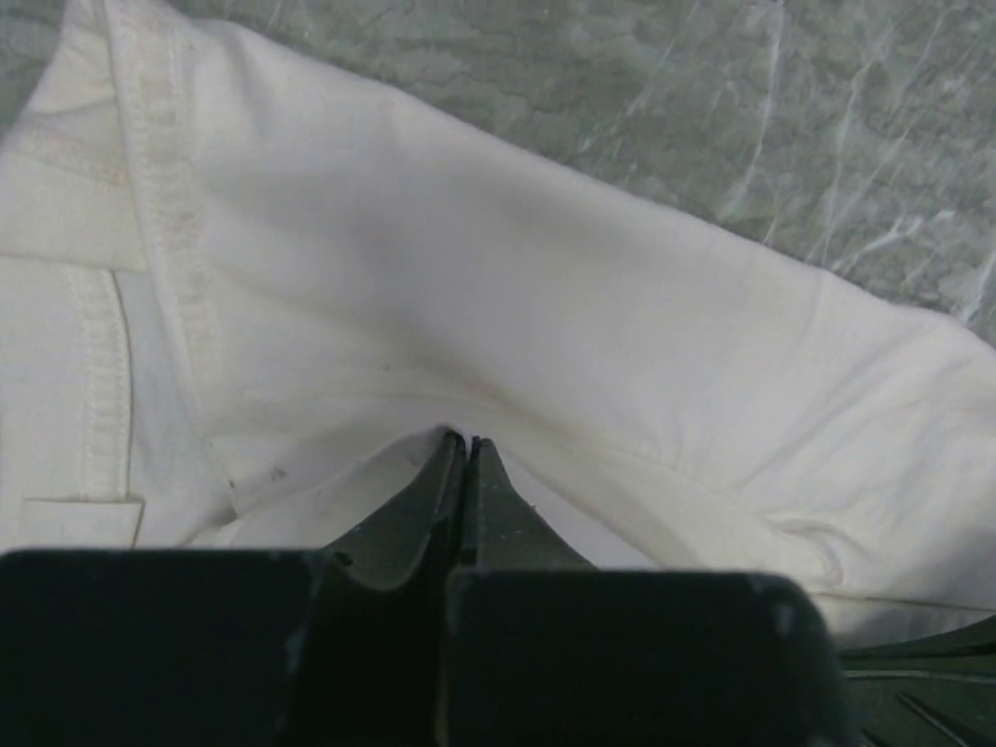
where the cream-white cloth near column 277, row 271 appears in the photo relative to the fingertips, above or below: above
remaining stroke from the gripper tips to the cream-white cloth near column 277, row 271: 3.6 cm
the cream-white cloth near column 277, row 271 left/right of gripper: left
